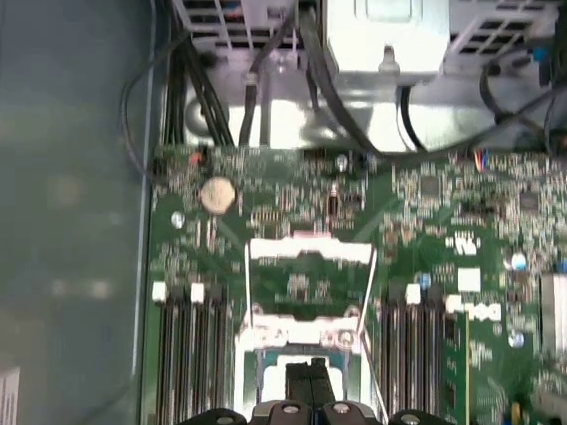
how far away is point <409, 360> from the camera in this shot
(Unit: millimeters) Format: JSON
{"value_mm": 218}

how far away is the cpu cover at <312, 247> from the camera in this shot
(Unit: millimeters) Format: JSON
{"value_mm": 228}

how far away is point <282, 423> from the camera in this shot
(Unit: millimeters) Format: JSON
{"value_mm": 96}

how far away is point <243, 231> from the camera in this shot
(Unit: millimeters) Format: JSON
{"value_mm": 230}

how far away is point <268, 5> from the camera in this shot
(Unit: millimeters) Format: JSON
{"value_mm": 202}

